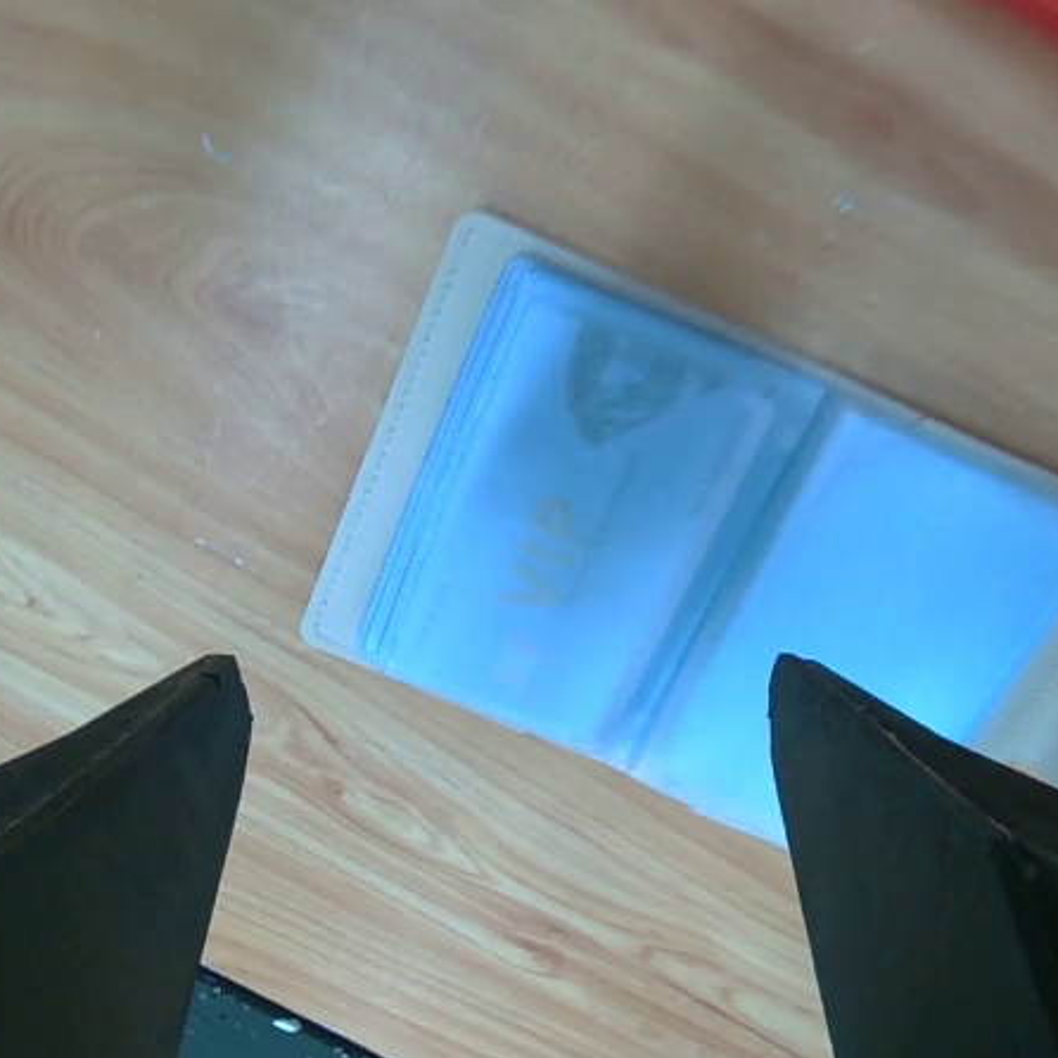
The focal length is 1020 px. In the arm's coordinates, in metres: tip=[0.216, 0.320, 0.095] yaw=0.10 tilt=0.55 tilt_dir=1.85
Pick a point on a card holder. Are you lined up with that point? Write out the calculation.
Card holder: pixel (653, 508)
Going straight down, the gripper lands at: (521, 534)
Error right in the image ≈ 0.028 m
Error up in the image ≈ 0.006 m
Image right, in the arm's axes = (cos(yaw), sin(yaw)) = (cos(0.10), sin(0.10)) = (0.995, 0.100)
Image up, in the arm's axes = (-sin(yaw), cos(yaw)) = (-0.100, 0.995)
Move = error right × image right + error up × image up = 0.028 × (0.995, 0.100) + 0.006 × (-0.100, 0.995) = (0.027, 0.009) m
Target = tip + move = (0.216, 0.320) + (0.027, 0.009) = (0.243, 0.329) m
Length of the move = √(0.027² + 0.009²) = 0.028 m
Lined up (within 0.02 m)? 0.028 ≥ 0.02, so no
